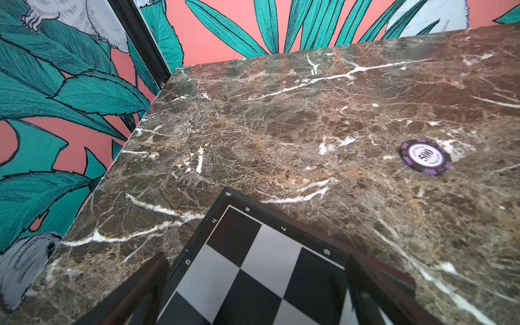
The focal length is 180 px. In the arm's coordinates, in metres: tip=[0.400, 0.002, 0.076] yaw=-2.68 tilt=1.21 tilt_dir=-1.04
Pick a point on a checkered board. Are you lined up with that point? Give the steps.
Checkered board: at (253, 267)
Going straight down, the gripper lands at: (263, 275)
Error right in the image ≈ -0.007 m
Error up in the image ≈ 0.004 m
Image right, in the arm's axes = (cos(yaw), sin(yaw)) = (cos(-2.68), sin(-2.68)) = (-0.895, -0.445)
Image up, in the arm's axes = (-sin(yaw), cos(yaw)) = (0.445, -0.895)
Move = error right × image right + error up × image up = -0.007 × (-0.895, -0.445) + 0.004 × (0.445, -0.895) = (0.008, 0.000) m
New position = tip + move = (0.400, 0.002) + (0.008, 0.000) = (0.408, 0.002) m
Length of the move = √(0.008² + 0.000²) = 0.008 m
Lined up (within 0.02 m)? 0.008 < 0.02, so yes
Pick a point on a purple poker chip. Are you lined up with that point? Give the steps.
Purple poker chip: at (426, 157)
Going straight down, the gripper lands at: (263, 275)
Error right in the image ≈ 0.161 m
Error up in the image ≈ 0.093 m
Image right, in the arm's axes = (cos(yaw), sin(yaw)) = (cos(-2.68), sin(-2.68)) = (-0.895, -0.445)
Image up, in the arm's axes = (-sin(yaw), cos(yaw)) = (0.445, -0.895)
Move = error right × image right + error up × image up = 0.161 × (-0.895, -0.445) + 0.093 × (0.445, -0.895) = (-0.103, -0.155) m
New position = tip + move = (0.400, 0.002) + (-0.103, -0.155) = (0.297, -0.153) m
Length of the move = √((-0.103)² + (-0.155)²) = 0.186 m
Lined up (within 0.02 m)? 0.186 ≥ 0.02, so no
